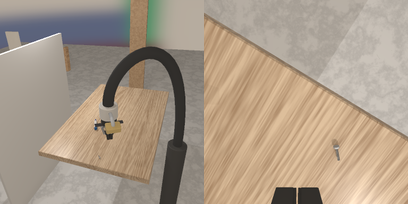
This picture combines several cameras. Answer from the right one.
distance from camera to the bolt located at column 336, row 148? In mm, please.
253 mm
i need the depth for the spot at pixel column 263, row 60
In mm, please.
233 mm
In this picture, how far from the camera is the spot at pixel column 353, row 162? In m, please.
0.265 m
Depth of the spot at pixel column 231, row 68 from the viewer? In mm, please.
234 mm
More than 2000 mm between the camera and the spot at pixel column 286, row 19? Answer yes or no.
no
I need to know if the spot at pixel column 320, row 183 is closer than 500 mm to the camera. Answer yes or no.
yes
